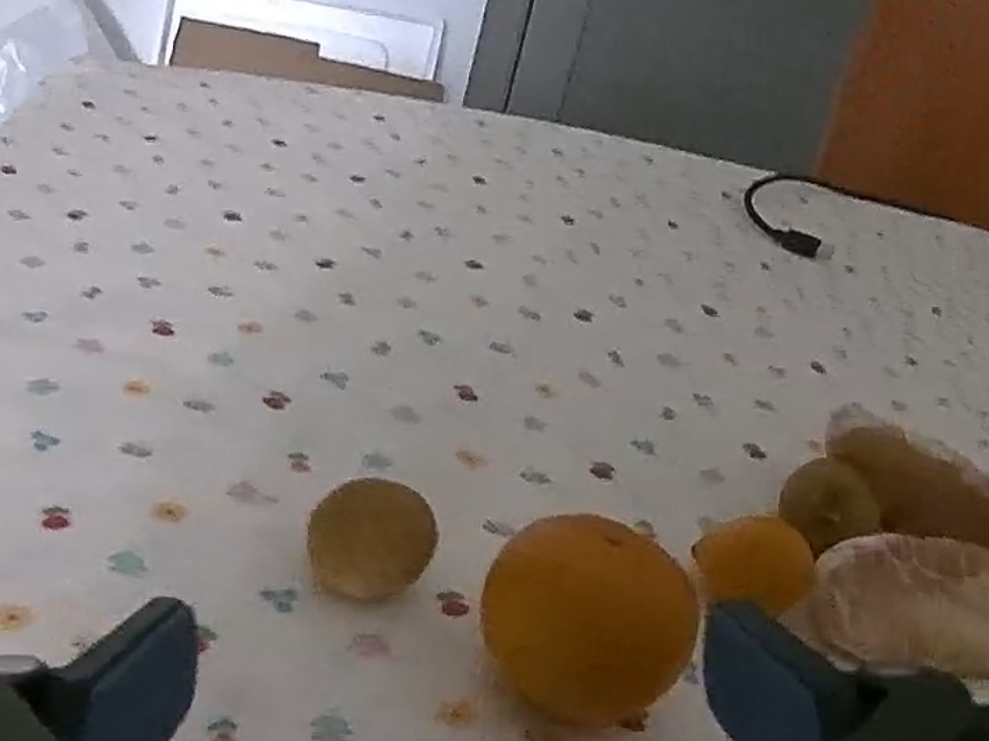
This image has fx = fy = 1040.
Scanning the image like a line of Arabic text, which would you come to first, the orange at (587, 611) or the small fruit at (370, 536)? The orange
Taking error as where the robot ended minus where it should be, in image x increasing rightward: if it should be at the orange at (587, 611) but ended at the small fruit at (370, 536), is the error negative or positive? Negative
